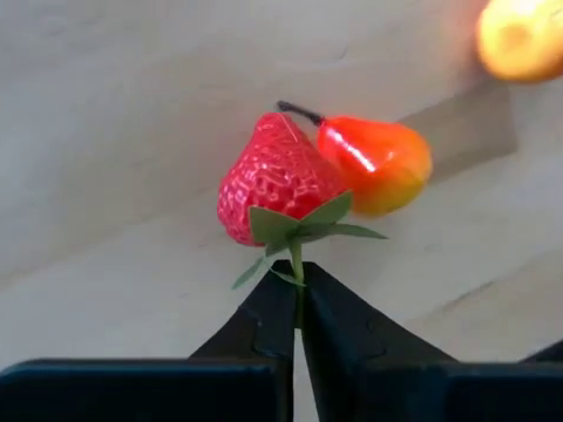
nearer of the point at (438, 59) and the point at (273, 303)	The point at (273, 303).
nearer of the point at (180, 216) and the point at (513, 312)	The point at (180, 216).
nearer of the point at (466, 169) and the point at (242, 196)	The point at (242, 196).
sensor-to-point at (391, 258) distance	15.1 cm.
point-to-point distance the point at (513, 312)–the point at (273, 303)	14.8 cm.
